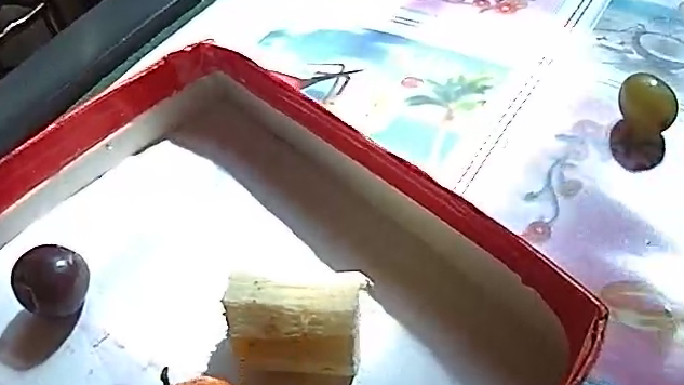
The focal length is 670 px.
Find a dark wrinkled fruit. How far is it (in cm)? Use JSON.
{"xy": [50, 277], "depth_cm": 20.4}
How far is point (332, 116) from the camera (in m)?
0.218
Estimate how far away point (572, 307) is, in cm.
16.8
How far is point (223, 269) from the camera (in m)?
0.220
